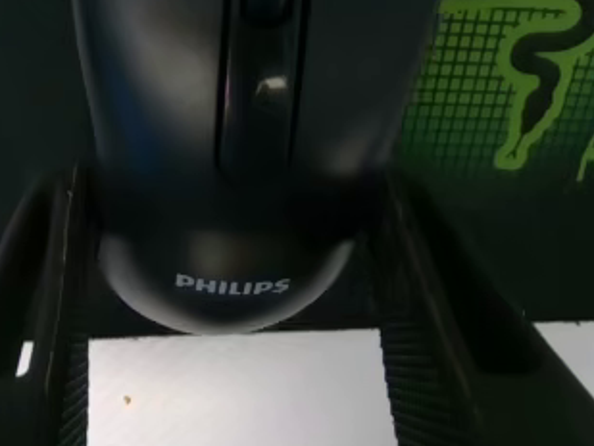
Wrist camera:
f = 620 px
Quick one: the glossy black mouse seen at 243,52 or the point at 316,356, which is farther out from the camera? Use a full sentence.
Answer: Comparing how far the point at 316,356 and the glossy black mouse seen at 243,52 are from the camera, the farther is the point at 316,356.
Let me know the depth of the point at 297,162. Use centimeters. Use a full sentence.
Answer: The picture puts the point at 297,162 at a depth of 10.1 cm.
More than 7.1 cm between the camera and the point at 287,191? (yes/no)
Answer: Yes.
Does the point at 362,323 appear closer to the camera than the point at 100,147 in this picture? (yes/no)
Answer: No.
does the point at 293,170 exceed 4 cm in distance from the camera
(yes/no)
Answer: Yes.
